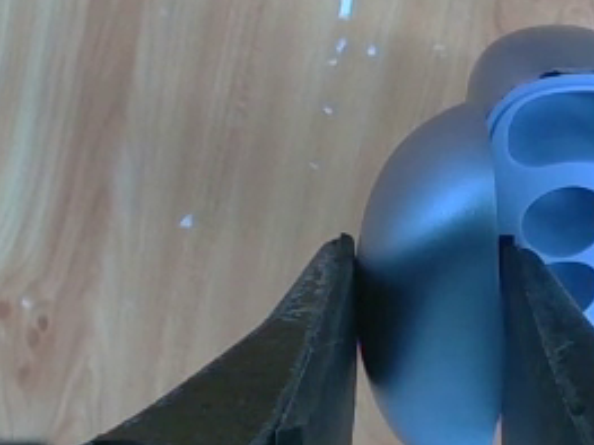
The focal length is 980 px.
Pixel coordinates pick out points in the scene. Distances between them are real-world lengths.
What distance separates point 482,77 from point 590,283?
3.8 centimetres

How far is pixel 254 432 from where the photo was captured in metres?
0.083

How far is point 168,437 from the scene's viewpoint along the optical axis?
0.266ft

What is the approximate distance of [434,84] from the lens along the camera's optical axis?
0.754 feet

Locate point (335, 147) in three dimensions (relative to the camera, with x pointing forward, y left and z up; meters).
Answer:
(0.240, -0.010, 0.018)

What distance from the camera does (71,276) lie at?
26.8 centimetres

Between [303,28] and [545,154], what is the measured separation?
0.108 meters

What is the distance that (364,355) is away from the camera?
14.0cm

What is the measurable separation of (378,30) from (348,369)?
0.425ft

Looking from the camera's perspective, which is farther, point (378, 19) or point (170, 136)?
point (170, 136)

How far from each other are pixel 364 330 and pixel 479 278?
0.064ft

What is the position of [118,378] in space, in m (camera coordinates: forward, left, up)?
(0.275, 0.046, -0.041)

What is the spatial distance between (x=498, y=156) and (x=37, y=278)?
0.548ft

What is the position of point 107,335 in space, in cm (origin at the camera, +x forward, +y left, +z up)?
(27.1, 4.9, -2.9)

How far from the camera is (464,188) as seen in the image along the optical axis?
122 mm

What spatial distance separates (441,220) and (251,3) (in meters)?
0.126

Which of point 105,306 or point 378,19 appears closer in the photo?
point 378,19

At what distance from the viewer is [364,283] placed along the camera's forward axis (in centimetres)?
13.4

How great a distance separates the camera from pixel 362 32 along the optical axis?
230 mm

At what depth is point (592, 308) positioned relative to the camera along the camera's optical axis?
15.1cm
